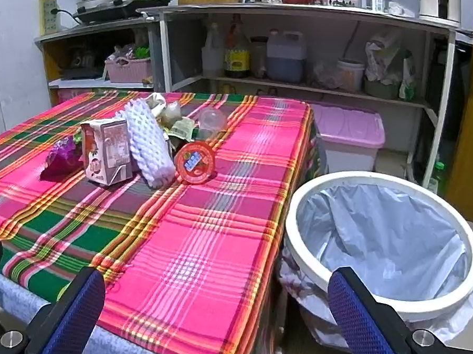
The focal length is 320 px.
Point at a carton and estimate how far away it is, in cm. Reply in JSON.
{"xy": [107, 151], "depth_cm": 34.2}
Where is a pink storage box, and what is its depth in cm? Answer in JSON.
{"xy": [353, 139], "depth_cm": 93.2}
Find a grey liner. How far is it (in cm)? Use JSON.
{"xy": [384, 244], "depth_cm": 42.2}
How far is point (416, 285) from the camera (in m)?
0.35
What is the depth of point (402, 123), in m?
1.29
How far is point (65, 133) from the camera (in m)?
0.55
